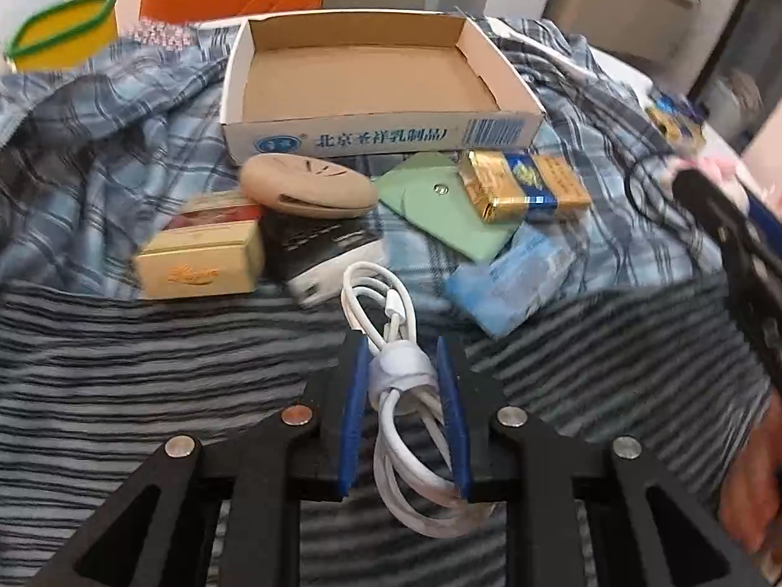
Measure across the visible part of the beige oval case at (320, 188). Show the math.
Real size ≈ 7.8 cm
Edges: (239, 175), (377, 198)
Apparent size = √((377 - 239)² + (198 - 175)²) = 140 px
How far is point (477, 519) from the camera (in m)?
0.08
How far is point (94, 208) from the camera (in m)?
0.20
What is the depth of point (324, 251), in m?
0.18
